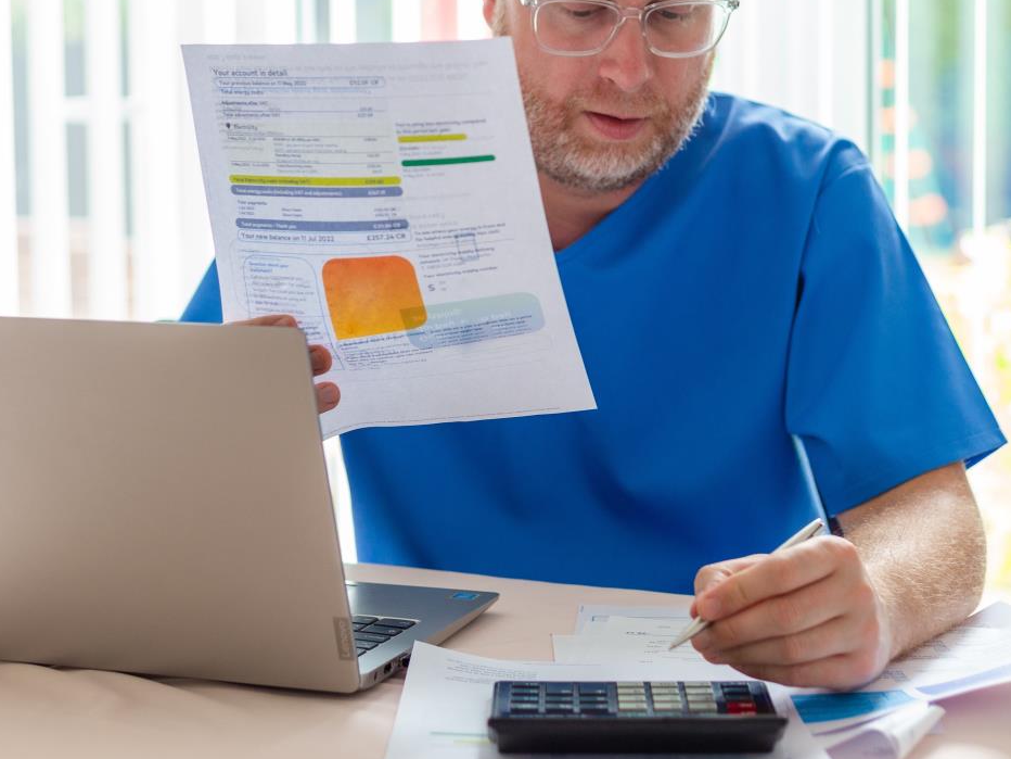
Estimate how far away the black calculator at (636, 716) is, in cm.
82.6
